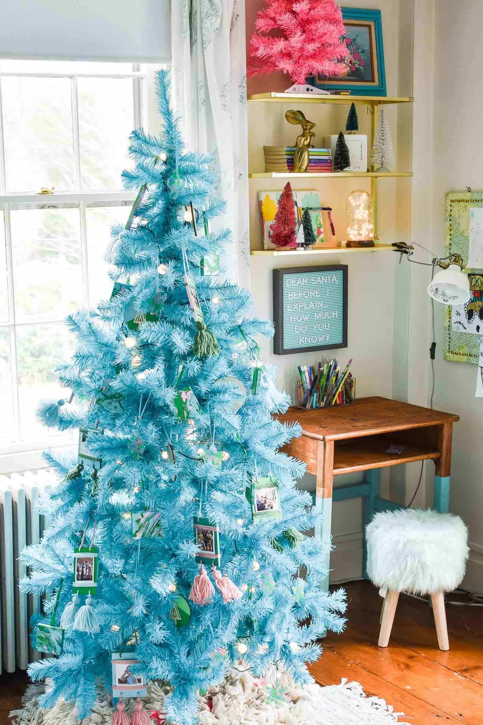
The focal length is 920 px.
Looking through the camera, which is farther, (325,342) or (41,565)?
(325,342)

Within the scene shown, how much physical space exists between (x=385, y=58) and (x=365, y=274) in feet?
2.85

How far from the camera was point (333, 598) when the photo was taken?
2.92 m

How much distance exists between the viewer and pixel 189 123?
313 cm

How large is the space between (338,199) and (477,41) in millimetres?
784

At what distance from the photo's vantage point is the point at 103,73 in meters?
3.21

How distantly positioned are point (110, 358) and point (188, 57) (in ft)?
3.78

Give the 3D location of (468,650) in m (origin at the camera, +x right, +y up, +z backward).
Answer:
(0.80, -1.02, -3.24)

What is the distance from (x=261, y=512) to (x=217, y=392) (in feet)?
1.27

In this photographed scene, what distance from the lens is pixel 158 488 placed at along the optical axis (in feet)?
8.30

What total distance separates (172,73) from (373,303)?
1.32 metres

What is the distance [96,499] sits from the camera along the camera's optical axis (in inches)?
102

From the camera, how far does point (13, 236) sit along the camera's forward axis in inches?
124

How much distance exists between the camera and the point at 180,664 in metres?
2.53

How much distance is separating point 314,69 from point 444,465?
151cm

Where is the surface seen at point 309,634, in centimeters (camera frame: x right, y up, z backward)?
(21, -85, -286)

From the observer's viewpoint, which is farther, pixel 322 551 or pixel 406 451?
pixel 406 451

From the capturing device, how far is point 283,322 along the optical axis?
355cm

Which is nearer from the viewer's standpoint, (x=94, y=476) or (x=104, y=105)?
(x=94, y=476)

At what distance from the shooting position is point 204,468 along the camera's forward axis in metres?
2.54

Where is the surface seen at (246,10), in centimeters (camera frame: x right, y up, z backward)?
(2, 127, -338)
